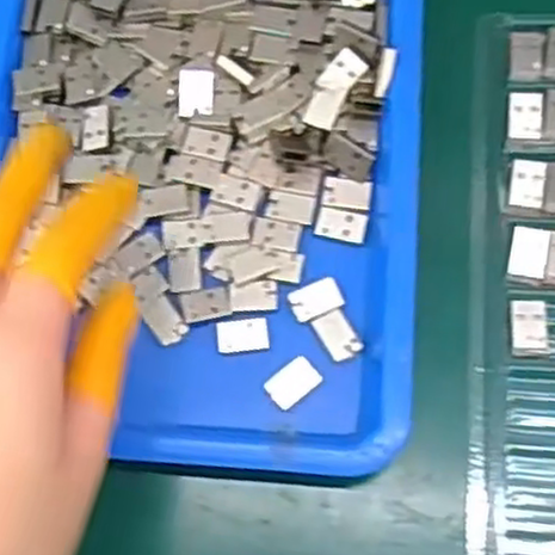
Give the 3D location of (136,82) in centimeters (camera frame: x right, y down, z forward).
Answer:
(-5.7, -7.9, 35.5)

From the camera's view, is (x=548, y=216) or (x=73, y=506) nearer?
(x=73, y=506)

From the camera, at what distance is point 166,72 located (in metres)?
0.35

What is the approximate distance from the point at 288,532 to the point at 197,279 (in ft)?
0.33

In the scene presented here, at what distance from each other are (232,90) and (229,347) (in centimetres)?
10.4

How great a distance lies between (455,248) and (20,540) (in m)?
0.20

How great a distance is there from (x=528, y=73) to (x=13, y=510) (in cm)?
25.7

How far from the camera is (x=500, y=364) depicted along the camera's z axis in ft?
1.04

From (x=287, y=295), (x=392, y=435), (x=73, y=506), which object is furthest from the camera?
(x=287, y=295)

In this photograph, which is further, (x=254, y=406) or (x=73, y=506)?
(x=254, y=406)

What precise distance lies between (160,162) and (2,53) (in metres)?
0.08

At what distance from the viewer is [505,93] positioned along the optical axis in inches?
13.86

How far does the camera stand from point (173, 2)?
35.9 centimetres

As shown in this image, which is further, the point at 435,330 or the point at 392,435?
the point at 435,330

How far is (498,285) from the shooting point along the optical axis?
328mm

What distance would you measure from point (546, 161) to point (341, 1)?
101mm

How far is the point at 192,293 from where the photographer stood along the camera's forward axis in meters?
0.33

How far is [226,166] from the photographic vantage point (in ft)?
1.12

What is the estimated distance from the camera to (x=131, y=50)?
0.36m

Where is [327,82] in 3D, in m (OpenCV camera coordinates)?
(0.019, -0.075, 0.346)

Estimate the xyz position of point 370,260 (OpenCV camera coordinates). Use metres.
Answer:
(0.035, -0.006, 0.331)

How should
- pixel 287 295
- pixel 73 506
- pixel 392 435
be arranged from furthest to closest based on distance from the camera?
pixel 287 295 > pixel 392 435 > pixel 73 506

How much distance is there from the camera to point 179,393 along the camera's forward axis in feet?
1.03
